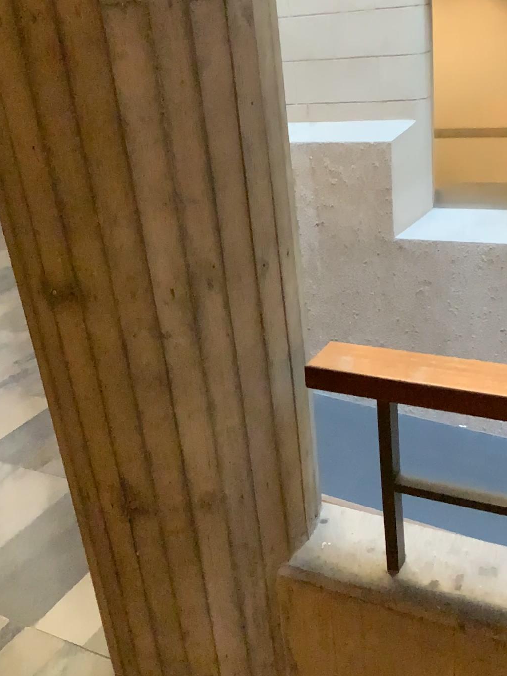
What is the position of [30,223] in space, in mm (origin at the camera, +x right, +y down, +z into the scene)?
(-370, -191, 1326)

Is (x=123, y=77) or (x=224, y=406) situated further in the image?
(x=224, y=406)

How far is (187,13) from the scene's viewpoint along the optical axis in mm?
1165

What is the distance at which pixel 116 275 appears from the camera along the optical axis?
1.29m

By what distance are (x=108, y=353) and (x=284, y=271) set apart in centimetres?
35

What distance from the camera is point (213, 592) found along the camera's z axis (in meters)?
1.57

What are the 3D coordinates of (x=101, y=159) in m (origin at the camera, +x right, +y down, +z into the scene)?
(-0.23, -0.27, 1.21)

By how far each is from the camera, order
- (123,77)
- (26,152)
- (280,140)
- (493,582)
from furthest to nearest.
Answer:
1. (493,582)
2. (280,140)
3. (26,152)
4. (123,77)

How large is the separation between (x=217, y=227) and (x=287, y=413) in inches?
16.2

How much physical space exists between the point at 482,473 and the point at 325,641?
0.51 m

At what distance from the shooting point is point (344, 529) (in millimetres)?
1687

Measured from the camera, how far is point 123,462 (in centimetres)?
145

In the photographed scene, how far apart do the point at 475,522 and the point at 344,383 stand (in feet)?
1.50

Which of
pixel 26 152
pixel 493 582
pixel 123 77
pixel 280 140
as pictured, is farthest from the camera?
pixel 493 582

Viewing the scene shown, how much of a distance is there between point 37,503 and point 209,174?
1.82 meters

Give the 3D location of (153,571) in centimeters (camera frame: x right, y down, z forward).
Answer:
(-19, 45, 156)

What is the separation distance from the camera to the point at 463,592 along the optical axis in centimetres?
148

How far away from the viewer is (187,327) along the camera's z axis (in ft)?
4.39

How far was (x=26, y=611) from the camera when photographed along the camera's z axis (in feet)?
7.38

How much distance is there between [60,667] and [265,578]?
756 millimetres

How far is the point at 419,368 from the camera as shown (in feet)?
4.43
